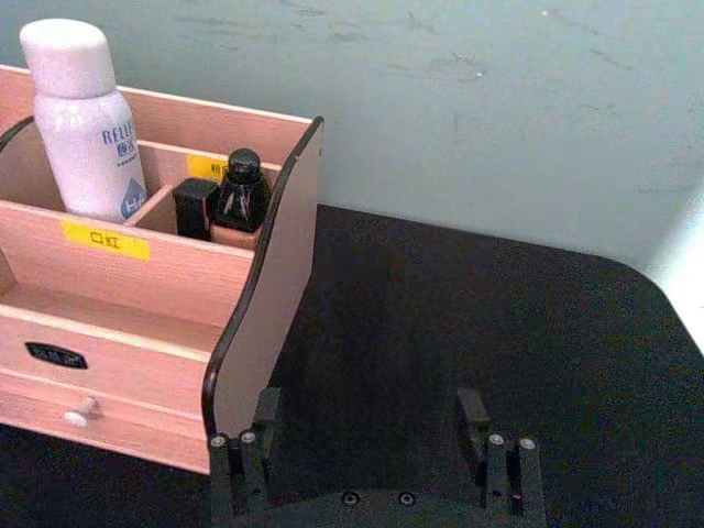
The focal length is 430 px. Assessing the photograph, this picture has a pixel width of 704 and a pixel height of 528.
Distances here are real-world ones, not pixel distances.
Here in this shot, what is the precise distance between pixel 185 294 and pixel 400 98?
26.5 cm

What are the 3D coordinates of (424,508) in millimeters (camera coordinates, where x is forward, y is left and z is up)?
(99, -17, -56)

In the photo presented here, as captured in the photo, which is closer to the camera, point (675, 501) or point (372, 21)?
point (675, 501)

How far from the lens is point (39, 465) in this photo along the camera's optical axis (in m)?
0.230

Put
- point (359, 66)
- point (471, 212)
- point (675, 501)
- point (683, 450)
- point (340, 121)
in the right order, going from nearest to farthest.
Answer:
point (675, 501)
point (683, 450)
point (359, 66)
point (340, 121)
point (471, 212)

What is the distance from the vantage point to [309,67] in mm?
392

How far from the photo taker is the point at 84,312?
0.259m

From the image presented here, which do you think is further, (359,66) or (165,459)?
(359,66)

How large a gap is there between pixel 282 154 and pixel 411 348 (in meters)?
0.170

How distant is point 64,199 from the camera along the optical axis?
9.54 inches

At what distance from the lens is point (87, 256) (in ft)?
0.800

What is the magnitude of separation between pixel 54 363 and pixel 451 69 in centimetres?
35.7

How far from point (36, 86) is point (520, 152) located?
371mm

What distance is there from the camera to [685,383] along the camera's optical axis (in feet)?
1.079

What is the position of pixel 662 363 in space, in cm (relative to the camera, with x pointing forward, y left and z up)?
(34.3, -25.0, -7.9)

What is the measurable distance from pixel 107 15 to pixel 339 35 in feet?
0.712

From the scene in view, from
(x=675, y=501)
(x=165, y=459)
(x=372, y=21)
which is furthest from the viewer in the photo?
(x=372, y=21)

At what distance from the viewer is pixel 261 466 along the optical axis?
12.4 centimetres

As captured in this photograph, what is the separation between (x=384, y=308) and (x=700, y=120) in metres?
0.313

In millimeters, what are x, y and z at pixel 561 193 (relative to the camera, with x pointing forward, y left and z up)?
(424, -209, 70)

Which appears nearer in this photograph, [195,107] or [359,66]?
[195,107]

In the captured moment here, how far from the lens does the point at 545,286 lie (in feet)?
1.312

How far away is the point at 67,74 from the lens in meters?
0.199
